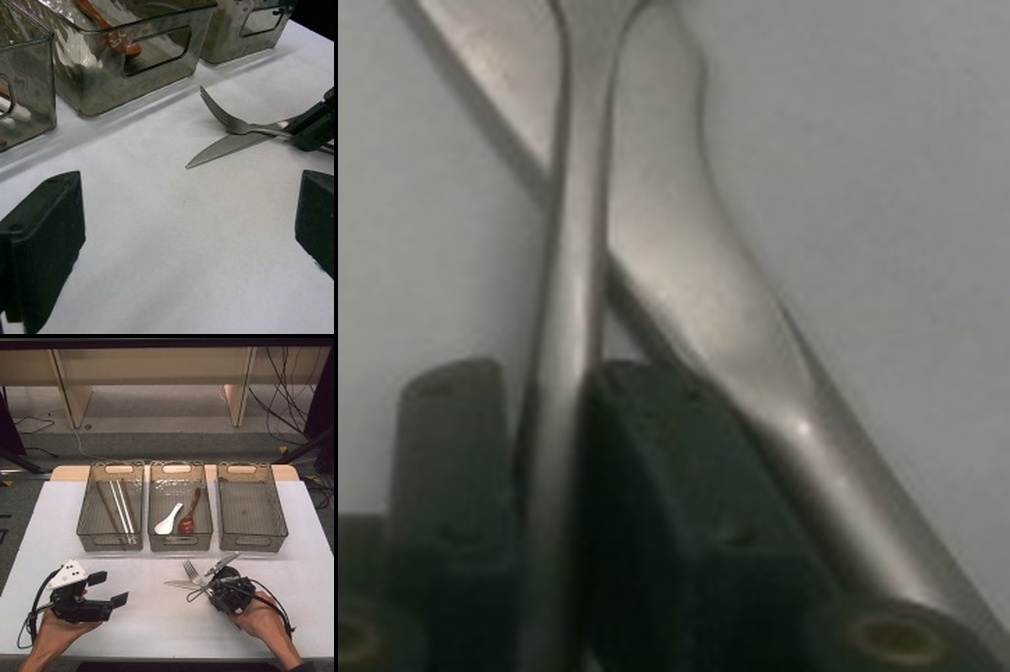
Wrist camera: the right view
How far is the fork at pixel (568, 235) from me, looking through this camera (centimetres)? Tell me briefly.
It's 11.1cm away.
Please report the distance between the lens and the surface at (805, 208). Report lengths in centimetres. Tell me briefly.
I'd estimate 12.0cm.
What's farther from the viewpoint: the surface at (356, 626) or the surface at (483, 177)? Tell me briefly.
the surface at (483, 177)
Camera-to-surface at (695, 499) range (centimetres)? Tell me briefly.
Its depth is about 7.5cm.
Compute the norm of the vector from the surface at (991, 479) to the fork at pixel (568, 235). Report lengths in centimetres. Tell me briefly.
Approximately 4.7cm.
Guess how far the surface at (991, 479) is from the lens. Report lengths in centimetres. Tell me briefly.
It's 11.9cm away.
